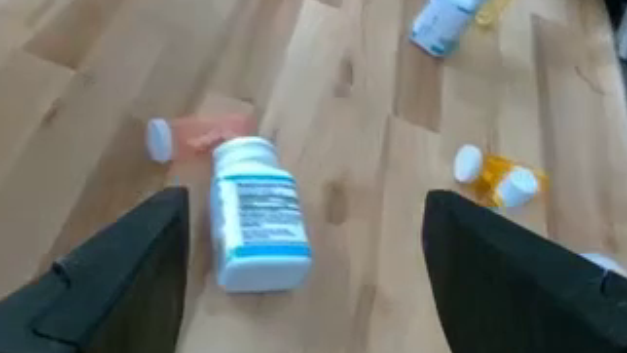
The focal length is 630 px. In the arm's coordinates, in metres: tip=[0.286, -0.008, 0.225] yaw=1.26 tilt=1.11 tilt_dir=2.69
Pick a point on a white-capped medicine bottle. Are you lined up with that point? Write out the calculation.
White-capped medicine bottle: at (263, 258)
Where the gripper would land, going straight down: below the picture
Offset right in the picture ≈ 0.046 m
Offset up in the picture ≈ 0.108 m
Picture right, in the arm's axes = (cos(yaw), sin(yaw)) = (cos(1.26), sin(1.26)) = (0.306, 0.952)
Picture up, in the arm's axes = (-sin(yaw), cos(yaw)) = (-0.952, 0.306)
Move = offset right · picture right + offset up · picture up = 0.046 · (0.306, 0.952) + 0.108 · (-0.952, 0.306) = (-0.089, 0.077) m
Goal = tip + move = (0.286, -0.008) + (-0.089, 0.077) = (0.197, 0.069) m
Distance to move = √((-0.089)² + 0.077²) = 0.118 m
Lined up (within 0.02 m)? 0.118 ≥ 0.02, so no
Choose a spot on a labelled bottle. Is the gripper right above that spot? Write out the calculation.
Labelled bottle: at (505, 184)
Where the gripper would land, going straight down: below the picture
Offset right in the picture ≈ 0.189 m
Offset up in the picture ≈ 0.163 m
Picture right, in the arm's axes = (cos(yaw), sin(yaw)) = (cos(1.26), sin(1.26)) = (0.306, 0.952)
Picture up, in the arm's axes = (-sin(yaw), cos(yaw)) = (-0.952, 0.306)
Move = offset right · picture right + offset up · picture up = 0.189 · (0.306, 0.952) + 0.163 · (-0.952, 0.306) = (-0.097, 0.230) m
Goal = tip + move = (0.286, -0.008) + (-0.097, 0.230) = (0.189, 0.222) m
Distance to move = √((-0.097)² + 0.230²) = 0.250 m
Lined up (within 0.02 m)? 0.250 ≥ 0.02, so no
